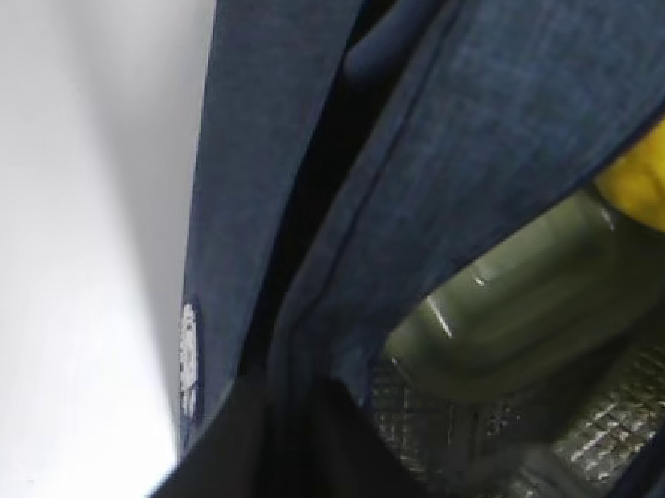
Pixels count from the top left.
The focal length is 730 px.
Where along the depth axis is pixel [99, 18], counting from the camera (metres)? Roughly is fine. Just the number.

0.32

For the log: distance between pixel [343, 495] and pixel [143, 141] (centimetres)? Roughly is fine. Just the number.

26

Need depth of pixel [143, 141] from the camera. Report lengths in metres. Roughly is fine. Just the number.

0.32

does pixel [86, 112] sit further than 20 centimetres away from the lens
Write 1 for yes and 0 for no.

1

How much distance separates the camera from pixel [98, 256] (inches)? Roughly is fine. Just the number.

12

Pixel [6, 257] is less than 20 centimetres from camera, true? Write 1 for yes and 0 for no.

0

